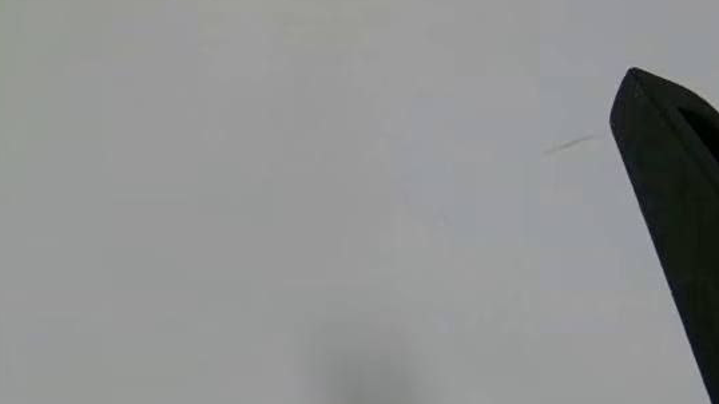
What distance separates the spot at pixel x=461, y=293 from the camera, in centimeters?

about 23.7 centimeters

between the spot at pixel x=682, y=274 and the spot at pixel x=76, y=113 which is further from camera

the spot at pixel x=76, y=113

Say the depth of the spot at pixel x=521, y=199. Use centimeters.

about 26.4 centimeters

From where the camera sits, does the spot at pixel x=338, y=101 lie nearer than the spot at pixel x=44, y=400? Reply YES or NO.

NO

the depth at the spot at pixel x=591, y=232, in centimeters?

about 25.8 centimeters

